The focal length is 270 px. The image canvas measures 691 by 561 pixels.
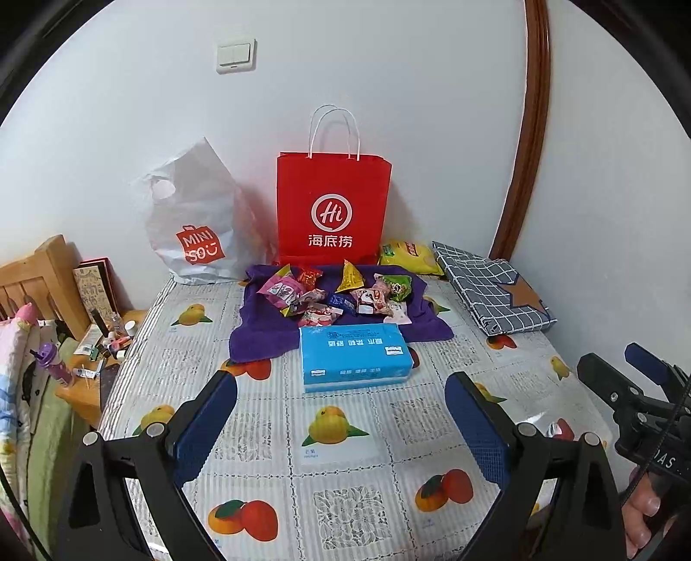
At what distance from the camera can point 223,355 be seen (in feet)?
1.333

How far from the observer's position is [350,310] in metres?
0.505

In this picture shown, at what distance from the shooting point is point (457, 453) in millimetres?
293

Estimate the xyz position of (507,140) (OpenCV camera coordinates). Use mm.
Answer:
(489, -469, 561)

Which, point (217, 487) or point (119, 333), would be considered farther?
point (119, 333)

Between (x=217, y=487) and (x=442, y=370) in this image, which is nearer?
(x=217, y=487)

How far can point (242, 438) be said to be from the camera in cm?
29.5

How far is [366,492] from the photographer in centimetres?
25.4

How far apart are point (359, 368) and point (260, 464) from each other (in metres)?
0.181

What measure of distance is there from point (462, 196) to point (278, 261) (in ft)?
1.798

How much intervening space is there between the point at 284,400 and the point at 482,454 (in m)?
0.325

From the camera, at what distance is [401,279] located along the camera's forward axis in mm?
527

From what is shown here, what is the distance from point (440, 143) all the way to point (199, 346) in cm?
71.8

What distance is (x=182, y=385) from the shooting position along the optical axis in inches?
13.63

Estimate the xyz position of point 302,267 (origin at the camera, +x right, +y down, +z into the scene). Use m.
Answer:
(-0.084, -0.070, 0.569)

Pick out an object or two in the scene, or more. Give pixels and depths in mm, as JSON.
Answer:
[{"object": "white plastic bag", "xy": [194, 225], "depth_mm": 450}, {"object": "yellow chip bag", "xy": [410, 257], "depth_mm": 655}, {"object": "snacks", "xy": [337, 298], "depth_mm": 513}, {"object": "purple cloth", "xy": [259, 337], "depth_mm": 403}, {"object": "folded grey checked cloth", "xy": [492, 294], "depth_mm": 591}, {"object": "table", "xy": [346, 475], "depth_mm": 270}]

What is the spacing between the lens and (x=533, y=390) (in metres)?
0.376
